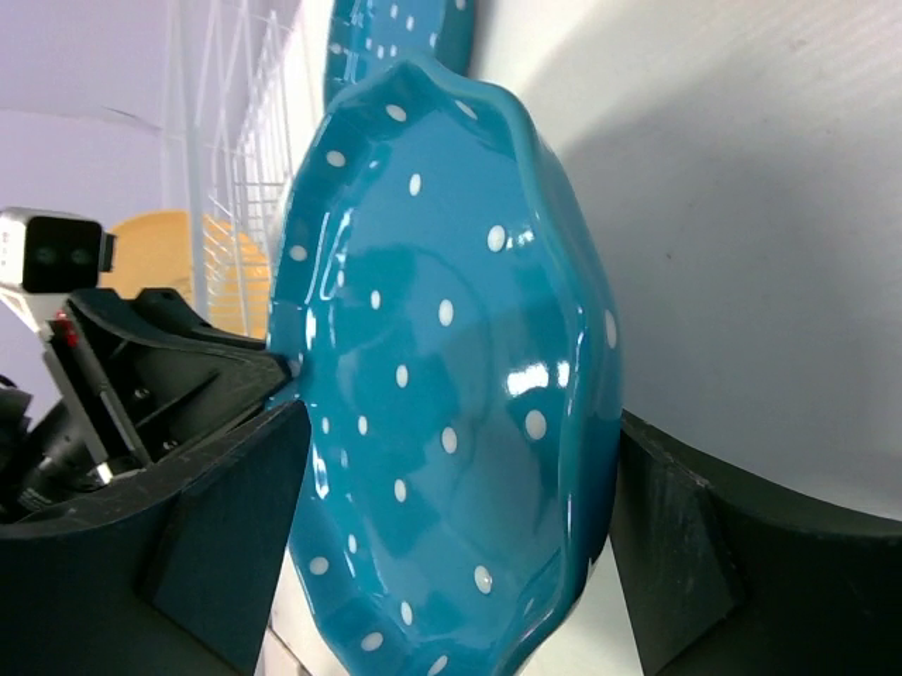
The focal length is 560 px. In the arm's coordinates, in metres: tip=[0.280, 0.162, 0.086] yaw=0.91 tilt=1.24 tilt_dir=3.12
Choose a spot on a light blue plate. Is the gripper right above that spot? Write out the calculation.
Light blue plate: at (446, 320)
Going straight down, the gripper lands at: (507, 408)
Offset right in the image: about -0.028 m
Offset up in the image: about 0.026 m
Image right, in the arm's axes = (cos(yaw), sin(yaw)) = (cos(0.91), sin(0.91)) = (0.614, 0.790)
Image up, in the arm's axes = (-sin(yaw), cos(yaw)) = (-0.790, 0.614)
Move = offset right * image right + offset up * image up = -0.028 * (0.614, 0.790) + 0.026 * (-0.790, 0.614) = (-0.038, -0.006) m
Target = tip + move = (0.280, 0.162) + (-0.038, -0.006) = (0.242, 0.156) m
Length of the move = sqrt((-0.038)^2 + (-0.006)^2) = 0.038 m
Lined up (within 0.02 m)? 0.038 >= 0.02, so no
